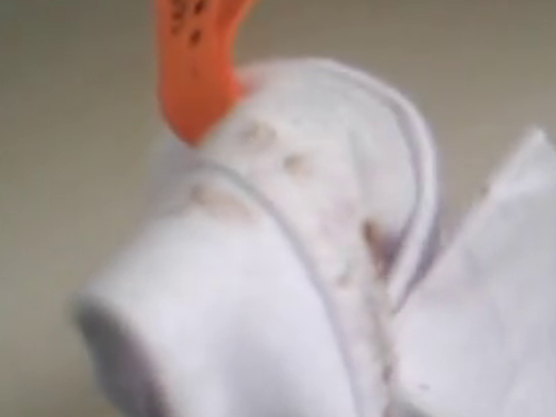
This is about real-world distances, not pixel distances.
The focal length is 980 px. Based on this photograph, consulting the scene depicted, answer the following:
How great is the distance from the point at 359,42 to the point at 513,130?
0.08 meters

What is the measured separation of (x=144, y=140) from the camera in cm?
43.2

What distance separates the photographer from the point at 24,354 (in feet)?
1.36

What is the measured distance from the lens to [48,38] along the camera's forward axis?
1.558 feet

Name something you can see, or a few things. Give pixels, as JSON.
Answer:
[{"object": "white T-shirt", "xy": [266, 338]}]

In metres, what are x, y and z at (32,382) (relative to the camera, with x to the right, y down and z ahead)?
(-0.102, 0.072, 0.409)

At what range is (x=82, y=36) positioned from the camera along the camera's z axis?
467 millimetres

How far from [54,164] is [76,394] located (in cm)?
10.8

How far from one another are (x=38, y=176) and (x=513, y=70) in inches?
8.42

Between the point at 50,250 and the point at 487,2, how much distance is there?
211mm

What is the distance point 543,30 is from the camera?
37.8 centimetres

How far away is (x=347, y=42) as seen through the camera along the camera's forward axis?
410mm

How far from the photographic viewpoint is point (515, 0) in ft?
1.27

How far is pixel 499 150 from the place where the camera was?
0.37 m

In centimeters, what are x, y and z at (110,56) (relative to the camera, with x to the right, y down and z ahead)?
(-7.7, -7.0, 45.6)
